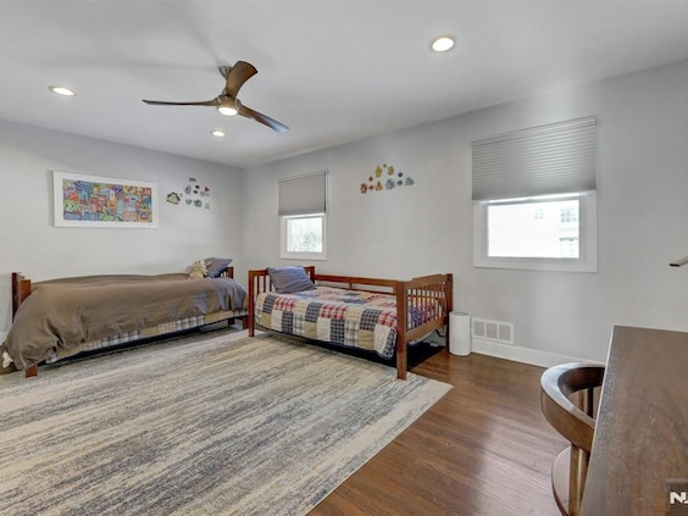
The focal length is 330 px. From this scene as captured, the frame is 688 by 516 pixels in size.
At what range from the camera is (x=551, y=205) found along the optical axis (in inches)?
109

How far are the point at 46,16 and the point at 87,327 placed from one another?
7.38 ft

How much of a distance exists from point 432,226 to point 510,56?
159cm

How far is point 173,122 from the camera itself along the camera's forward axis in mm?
3511

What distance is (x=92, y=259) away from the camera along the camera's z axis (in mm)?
4024

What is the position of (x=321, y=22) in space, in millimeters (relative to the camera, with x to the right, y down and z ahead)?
(-127, -1366, 1920)

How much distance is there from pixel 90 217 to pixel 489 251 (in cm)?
449

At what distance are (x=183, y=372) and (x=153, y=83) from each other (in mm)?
2329

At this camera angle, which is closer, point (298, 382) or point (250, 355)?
point (298, 382)

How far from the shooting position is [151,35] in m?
2.07

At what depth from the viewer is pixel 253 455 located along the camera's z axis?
1681mm

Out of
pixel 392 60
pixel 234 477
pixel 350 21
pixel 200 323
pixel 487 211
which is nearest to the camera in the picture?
pixel 234 477

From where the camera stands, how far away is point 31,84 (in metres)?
2.71

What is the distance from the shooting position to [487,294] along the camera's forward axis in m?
3.06

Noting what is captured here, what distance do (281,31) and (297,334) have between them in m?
2.47

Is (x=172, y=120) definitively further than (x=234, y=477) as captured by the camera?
Yes

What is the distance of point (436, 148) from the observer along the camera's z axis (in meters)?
3.36

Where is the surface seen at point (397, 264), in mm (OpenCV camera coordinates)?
(601, 69, 3676)

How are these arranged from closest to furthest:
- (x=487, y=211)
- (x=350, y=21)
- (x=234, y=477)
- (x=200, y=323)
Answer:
1. (x=234, y=477)
2. (x=350, y=21)
3. (x=487, y=211)
4. (x=200, y=323)

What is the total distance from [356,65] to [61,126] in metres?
3.37

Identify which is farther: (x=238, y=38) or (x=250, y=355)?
(x=250, y=355)

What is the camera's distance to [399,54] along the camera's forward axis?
2200 mm

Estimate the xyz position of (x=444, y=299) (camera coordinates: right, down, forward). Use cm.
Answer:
(100, 41, 323)
